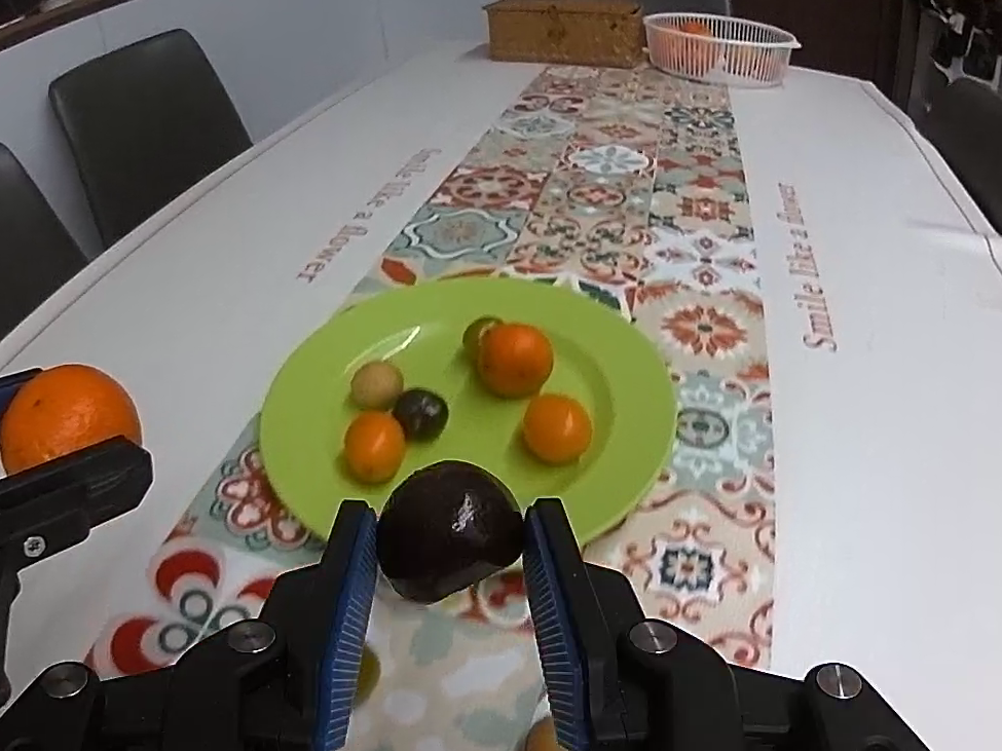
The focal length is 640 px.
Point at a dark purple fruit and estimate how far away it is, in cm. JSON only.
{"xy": [449, 528], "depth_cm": 11.4}
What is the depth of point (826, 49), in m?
1.86
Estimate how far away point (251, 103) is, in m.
1.41
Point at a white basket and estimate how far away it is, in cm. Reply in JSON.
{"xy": [717, 50], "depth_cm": 80.9}
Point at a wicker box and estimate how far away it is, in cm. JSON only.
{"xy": [581, 32], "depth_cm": 92.0}
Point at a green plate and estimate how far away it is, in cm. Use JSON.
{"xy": [608, 366], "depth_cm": 34.7}
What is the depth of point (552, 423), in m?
0.30
